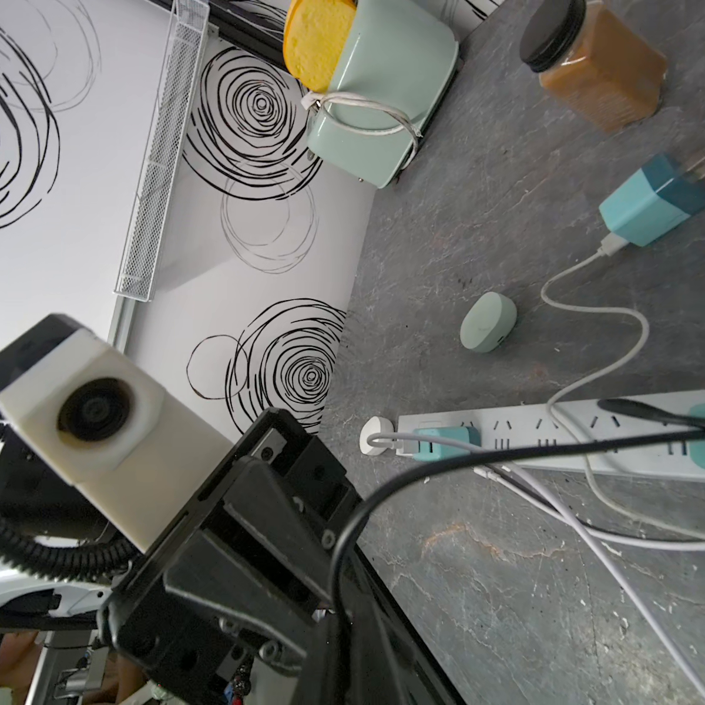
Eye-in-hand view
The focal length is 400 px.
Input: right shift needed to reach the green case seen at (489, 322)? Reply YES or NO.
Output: YES
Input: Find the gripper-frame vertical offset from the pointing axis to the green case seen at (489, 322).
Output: Down: 66 mm
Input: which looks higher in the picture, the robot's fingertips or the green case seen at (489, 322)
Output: The green case seen at (489, 322)
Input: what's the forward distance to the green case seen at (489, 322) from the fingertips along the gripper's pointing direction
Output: Approx. 305 mm
